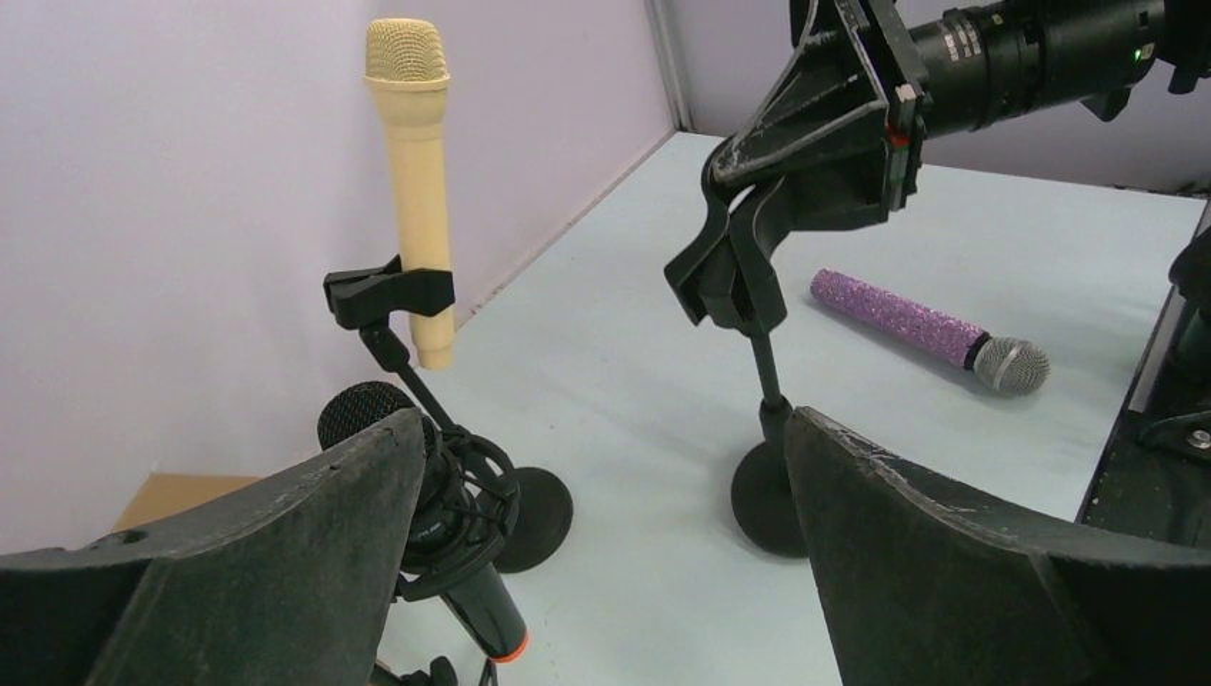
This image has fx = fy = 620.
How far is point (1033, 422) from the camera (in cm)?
53.1
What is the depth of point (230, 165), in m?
0.621
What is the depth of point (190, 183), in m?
0.601
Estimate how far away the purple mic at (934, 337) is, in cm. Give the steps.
True span ≈ 23.9 cm
Endpoints: (810, 292), (1046, 379)
Span in pixels = sqrt((1046 - 810)^2 + (379 - 292)^2) = 252 px
Distance = focal length * true span / span in pixels = 620 * 23.9 / 252 = 58.8 cm
